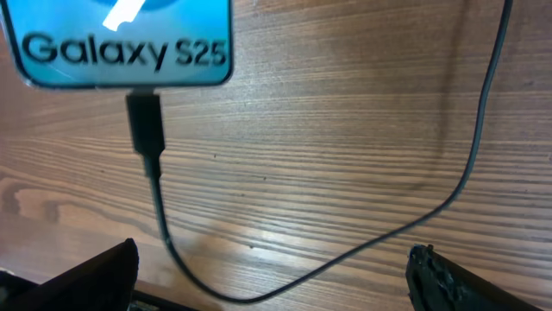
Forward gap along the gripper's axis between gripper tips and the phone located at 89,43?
About 2.4 cm.

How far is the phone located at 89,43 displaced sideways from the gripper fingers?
6.0 cm to the left or so.

